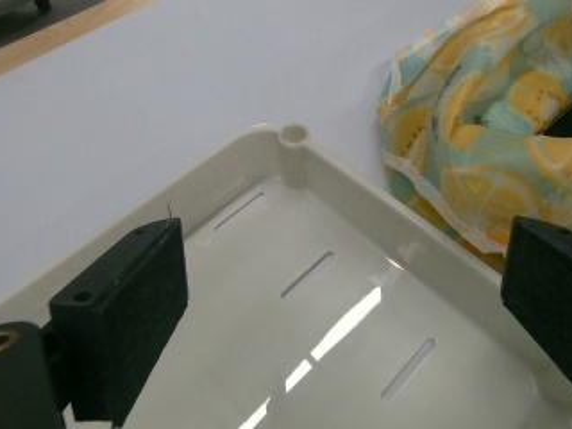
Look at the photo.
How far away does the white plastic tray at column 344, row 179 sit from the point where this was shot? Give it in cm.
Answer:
18.7 centimeters
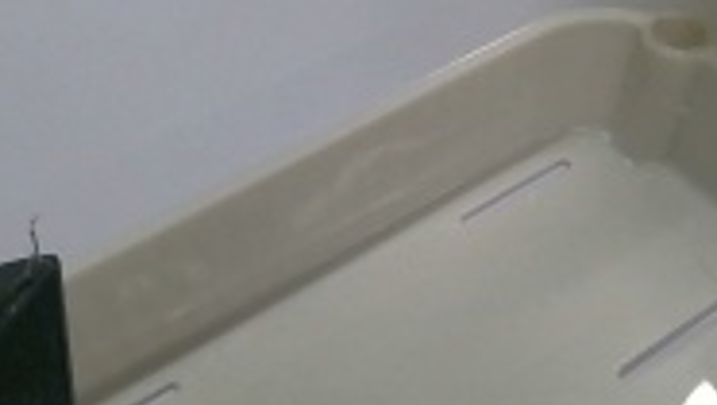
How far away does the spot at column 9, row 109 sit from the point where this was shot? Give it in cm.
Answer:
25.4 centimeters
